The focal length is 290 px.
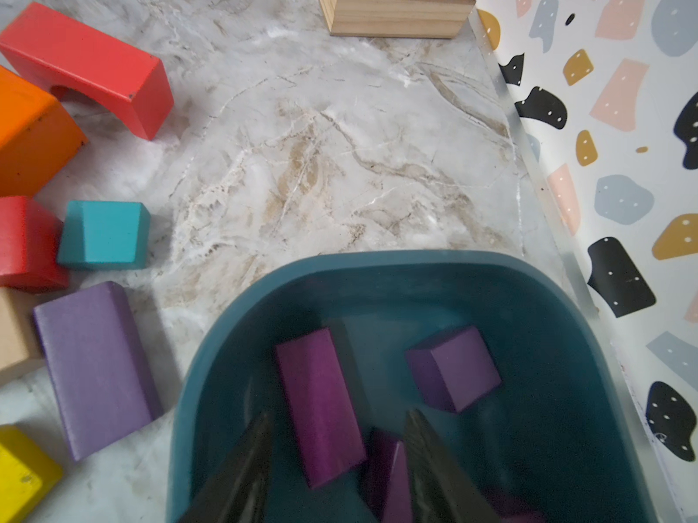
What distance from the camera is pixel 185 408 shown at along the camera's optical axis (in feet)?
0.26

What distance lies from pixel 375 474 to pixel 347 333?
2.40 inches

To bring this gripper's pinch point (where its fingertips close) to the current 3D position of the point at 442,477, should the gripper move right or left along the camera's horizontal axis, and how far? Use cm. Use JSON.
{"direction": "right", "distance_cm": 2.4}

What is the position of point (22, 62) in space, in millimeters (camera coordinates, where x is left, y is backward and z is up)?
(150, -128, 86)

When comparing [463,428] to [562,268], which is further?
[562,268]

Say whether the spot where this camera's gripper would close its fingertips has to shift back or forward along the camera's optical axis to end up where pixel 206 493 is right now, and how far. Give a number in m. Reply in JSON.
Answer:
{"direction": "back", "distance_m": 0.033}

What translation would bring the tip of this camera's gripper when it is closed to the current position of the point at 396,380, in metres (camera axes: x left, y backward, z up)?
(-0.029, -0.067, -0.011)

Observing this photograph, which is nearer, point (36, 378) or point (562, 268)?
point (36, 378)

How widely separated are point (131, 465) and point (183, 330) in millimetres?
55

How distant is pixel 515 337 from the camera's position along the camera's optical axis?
151 millimetres

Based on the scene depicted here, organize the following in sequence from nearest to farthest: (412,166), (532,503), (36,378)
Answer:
(36,378) < (532,503) < (412,166)

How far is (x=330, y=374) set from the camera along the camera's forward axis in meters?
0.14

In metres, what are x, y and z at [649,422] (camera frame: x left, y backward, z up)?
(-0.230, -0.233, -0.115)

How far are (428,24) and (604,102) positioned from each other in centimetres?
14.8

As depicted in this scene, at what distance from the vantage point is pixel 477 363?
148 mm

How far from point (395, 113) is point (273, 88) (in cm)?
9.0

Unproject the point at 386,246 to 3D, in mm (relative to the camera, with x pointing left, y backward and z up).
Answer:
(-24, -188, 9)

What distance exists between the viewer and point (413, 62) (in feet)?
0.80

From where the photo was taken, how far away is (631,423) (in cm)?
23.1

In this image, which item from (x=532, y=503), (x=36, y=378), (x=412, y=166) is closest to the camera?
(x=36, y=378)

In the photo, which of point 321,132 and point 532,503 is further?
point 321,132

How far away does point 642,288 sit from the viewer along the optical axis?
22.7cm

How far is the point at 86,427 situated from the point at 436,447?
0.13m

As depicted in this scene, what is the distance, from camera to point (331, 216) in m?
0.18

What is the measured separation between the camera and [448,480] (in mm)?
66

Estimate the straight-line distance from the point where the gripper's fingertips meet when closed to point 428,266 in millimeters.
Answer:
63

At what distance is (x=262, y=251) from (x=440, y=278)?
0.10 m
